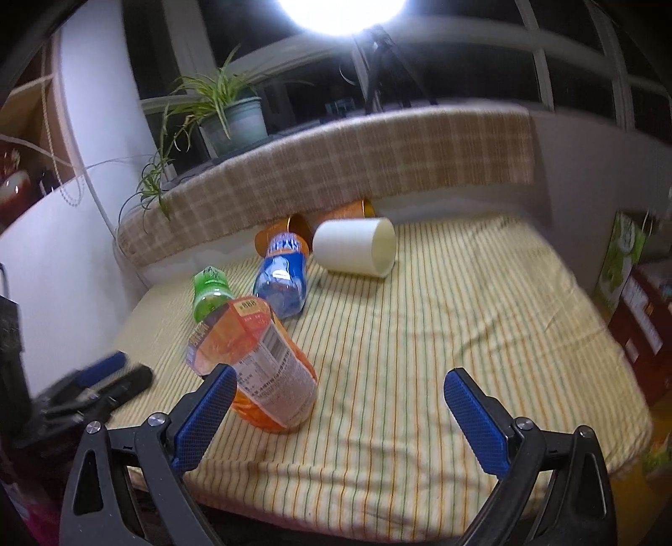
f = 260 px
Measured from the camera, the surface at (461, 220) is 15.1in away.
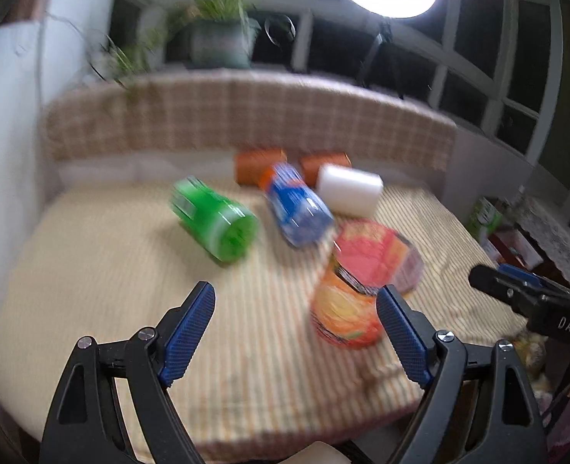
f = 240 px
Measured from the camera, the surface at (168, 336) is 2.9in away.
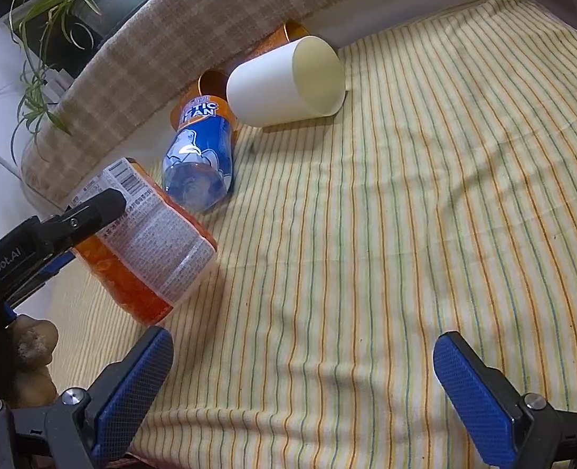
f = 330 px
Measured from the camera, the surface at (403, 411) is 4.8in away.
